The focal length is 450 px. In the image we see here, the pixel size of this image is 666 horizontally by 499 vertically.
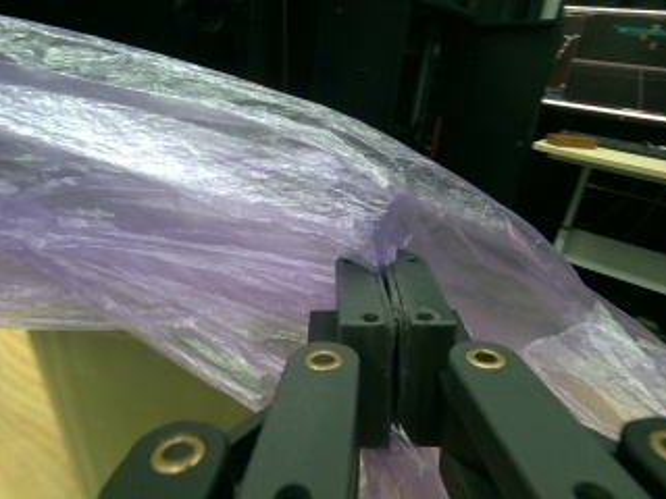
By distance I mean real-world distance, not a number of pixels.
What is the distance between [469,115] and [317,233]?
1931 millimetres

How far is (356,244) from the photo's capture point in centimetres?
10.3

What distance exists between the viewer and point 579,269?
195.2 centimetres

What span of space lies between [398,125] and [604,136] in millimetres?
824

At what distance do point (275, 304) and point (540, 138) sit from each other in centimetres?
189.0

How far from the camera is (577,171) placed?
5.700 ft

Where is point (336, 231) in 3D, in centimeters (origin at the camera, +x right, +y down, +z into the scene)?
(0.1, -0.4, 10.6)

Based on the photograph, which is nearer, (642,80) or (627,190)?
(642,80)

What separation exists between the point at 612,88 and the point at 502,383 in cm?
190.0

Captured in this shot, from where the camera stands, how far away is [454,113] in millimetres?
1961

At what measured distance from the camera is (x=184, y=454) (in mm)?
56

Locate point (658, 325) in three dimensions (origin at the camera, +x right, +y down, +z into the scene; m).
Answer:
(1.351, 0.315, 1.848)

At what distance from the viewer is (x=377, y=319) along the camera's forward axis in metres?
0.08

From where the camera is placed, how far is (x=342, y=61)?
1.57m

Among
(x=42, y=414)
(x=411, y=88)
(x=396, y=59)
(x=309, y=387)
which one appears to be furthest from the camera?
(x=411, y=88)

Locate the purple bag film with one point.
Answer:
(211, 258)

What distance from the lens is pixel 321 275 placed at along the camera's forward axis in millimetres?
109

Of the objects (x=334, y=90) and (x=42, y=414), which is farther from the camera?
(x=334, y=90)
